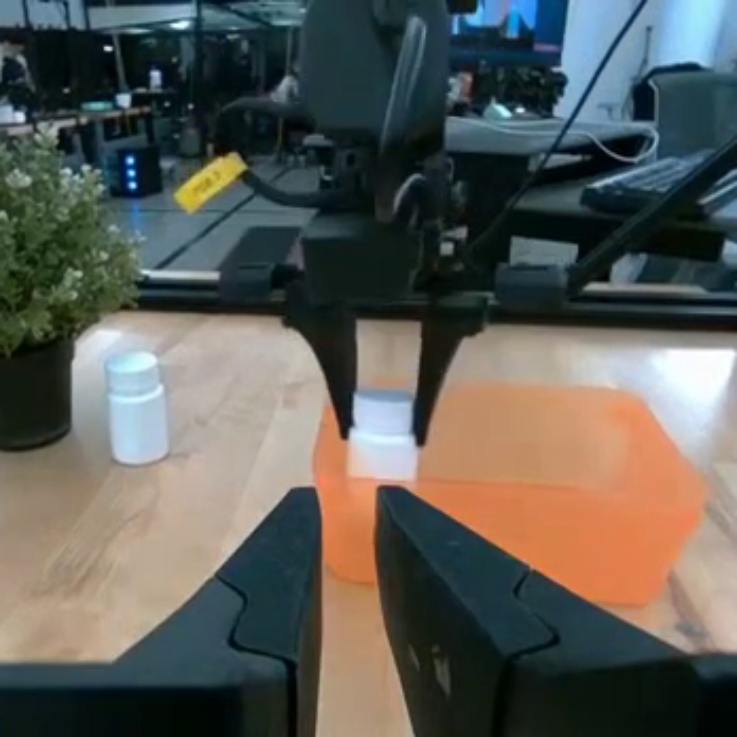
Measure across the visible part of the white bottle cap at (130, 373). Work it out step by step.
Physical size: about 3.4 cm
Edges: (106, 373), (159, 373)
Size in pixels = 159 - 106 = 53 px
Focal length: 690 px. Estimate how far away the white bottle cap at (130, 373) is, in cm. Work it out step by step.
Depth = focal length * physical size / size in pixels = 690 * 3.4 / 53 = 44.3 cm
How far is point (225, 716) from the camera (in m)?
0.035
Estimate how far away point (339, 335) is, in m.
0.364
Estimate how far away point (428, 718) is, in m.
0.080
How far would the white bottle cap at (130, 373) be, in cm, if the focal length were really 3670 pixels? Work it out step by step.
Depth = focal length * physical size / size in pixels = 3670 * 3.4 / 53 = 235.4 cm
